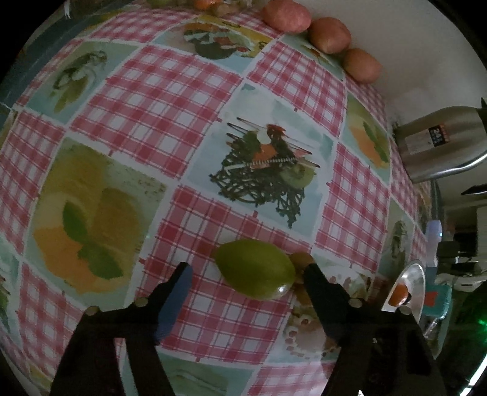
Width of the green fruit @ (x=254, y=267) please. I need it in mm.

35 mm.

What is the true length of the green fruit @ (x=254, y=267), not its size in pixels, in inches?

2.1 in.

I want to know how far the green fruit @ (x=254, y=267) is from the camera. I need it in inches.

4.2 in.

